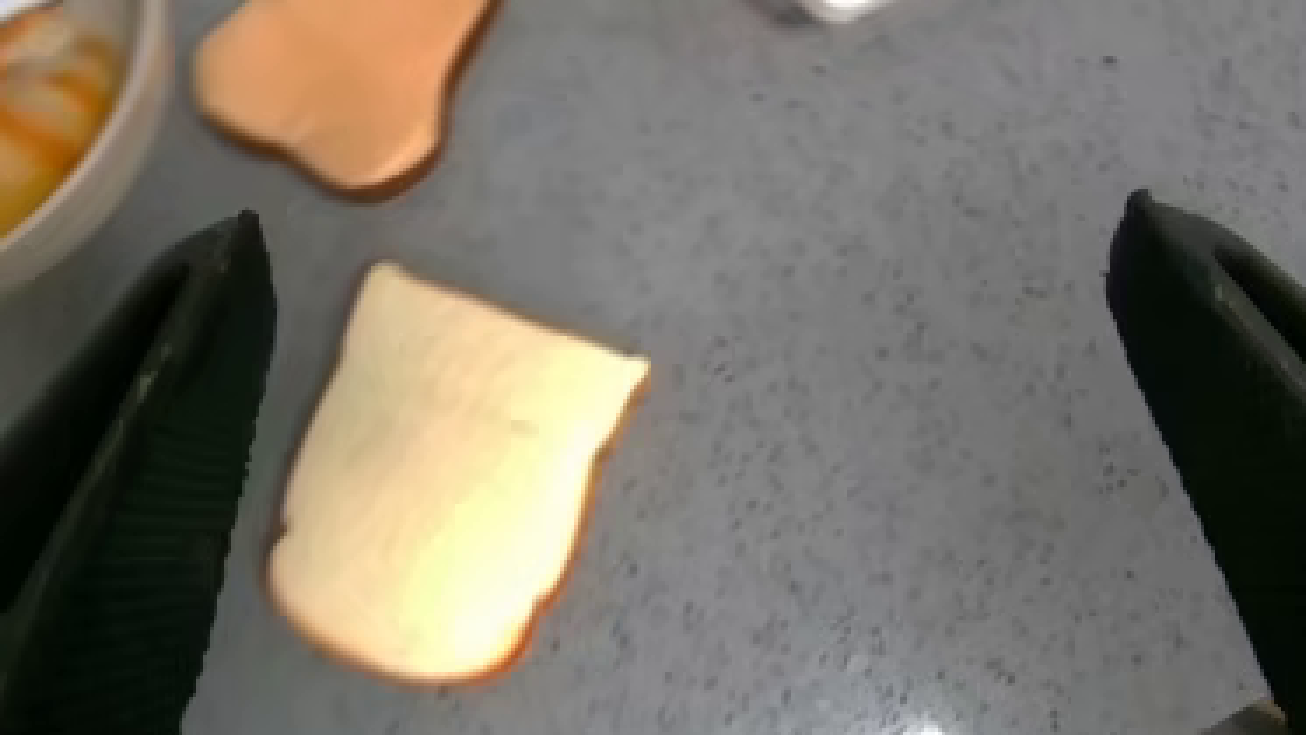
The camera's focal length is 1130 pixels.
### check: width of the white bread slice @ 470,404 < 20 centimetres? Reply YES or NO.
YES

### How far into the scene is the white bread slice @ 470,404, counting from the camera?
40.0 centimetres

